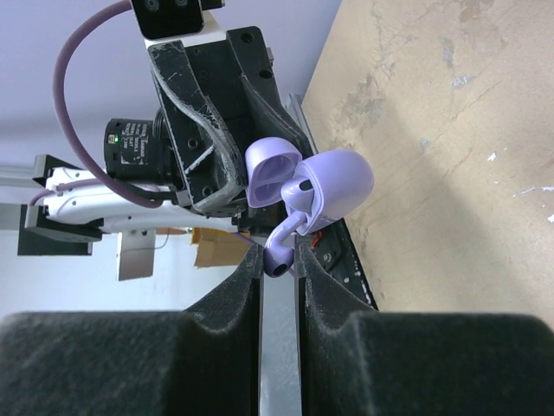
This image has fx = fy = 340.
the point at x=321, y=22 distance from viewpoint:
61.1 cm.
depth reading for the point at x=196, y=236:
95.8 cm.
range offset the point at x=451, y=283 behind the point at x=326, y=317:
25.8 cm.
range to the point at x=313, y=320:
6.3 cm.
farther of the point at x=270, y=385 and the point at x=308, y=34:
The point at x=270, y=385.
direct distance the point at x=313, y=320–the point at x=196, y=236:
92.9 cm.
